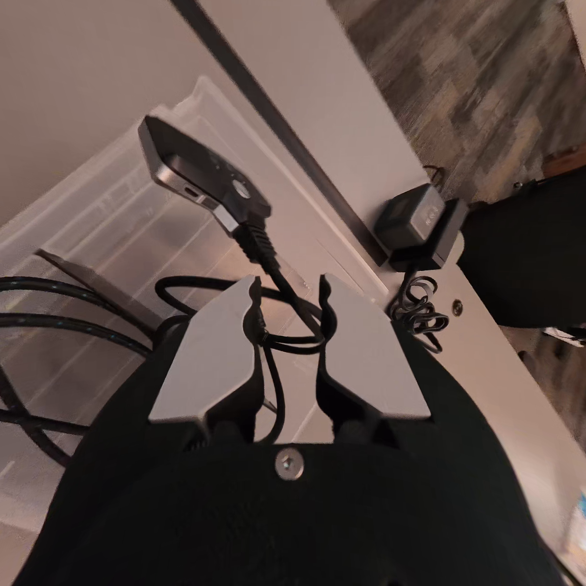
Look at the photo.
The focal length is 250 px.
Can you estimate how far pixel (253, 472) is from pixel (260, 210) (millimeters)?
119 mm.
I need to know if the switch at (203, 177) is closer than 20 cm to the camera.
Yes.
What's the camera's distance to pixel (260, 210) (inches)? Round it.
5 in.
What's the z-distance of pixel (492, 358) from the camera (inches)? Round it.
21 in.
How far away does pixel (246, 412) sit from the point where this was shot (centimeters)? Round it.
7 cm.
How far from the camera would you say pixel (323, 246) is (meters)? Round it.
0.30 m.
